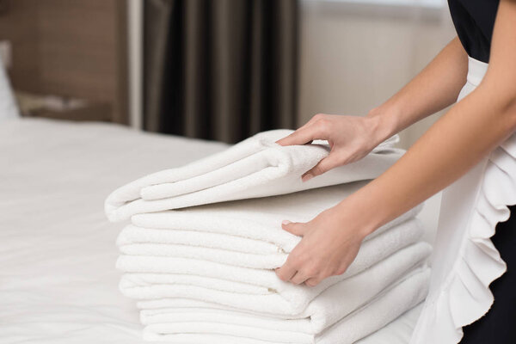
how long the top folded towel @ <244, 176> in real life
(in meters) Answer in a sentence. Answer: Physically, the top folded towel @ <244, 176> is about 0.44 meters in length.
